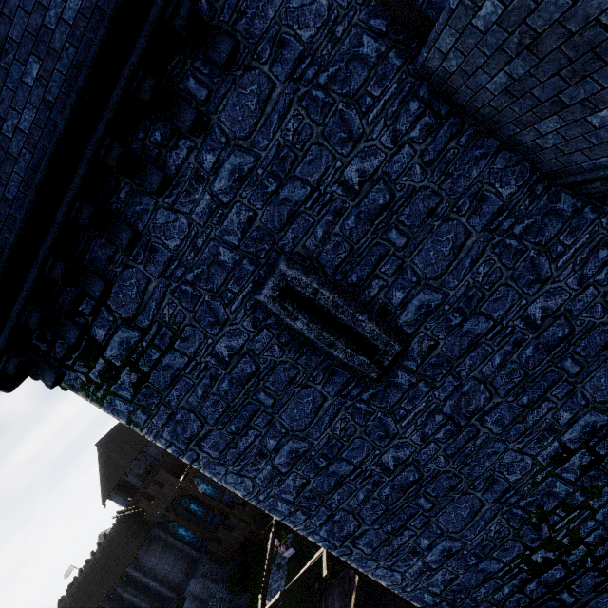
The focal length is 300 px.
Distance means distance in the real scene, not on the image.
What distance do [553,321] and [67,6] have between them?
8.01 m

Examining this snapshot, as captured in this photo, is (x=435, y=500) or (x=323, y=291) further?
(x=435, y=500)

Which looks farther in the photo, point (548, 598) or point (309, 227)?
point (548, 598)

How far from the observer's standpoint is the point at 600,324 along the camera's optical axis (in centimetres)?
475

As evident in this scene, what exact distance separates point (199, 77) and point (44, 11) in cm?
191

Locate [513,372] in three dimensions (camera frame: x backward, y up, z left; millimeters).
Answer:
(-5020, -1137, -3459)

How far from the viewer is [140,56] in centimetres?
394

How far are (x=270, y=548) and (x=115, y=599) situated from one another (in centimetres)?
2376

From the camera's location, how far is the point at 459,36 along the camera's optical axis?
3.18 metres

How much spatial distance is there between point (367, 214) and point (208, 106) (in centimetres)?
278

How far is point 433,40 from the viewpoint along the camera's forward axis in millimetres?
3441

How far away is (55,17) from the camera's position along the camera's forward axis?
383 centimetres

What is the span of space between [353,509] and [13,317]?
22.3 ft

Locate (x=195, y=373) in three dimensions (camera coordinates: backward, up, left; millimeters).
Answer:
(-5379, -1235, 1925)

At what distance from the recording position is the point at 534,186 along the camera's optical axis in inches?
172

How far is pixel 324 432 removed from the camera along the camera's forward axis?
5488 millimetres

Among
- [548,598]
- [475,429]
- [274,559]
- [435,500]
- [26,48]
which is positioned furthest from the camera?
[274,559]

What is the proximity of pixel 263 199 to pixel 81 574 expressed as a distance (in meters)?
46.4

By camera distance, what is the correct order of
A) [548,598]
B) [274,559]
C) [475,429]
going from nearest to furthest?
1. [475,429]
2. [548,598]
3. [274,559]

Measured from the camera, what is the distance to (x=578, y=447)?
17.2ft

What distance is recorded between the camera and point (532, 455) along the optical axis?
17.5 feet

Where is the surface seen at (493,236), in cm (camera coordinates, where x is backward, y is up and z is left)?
(-455, 102, -284)

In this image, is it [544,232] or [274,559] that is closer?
[544,232]
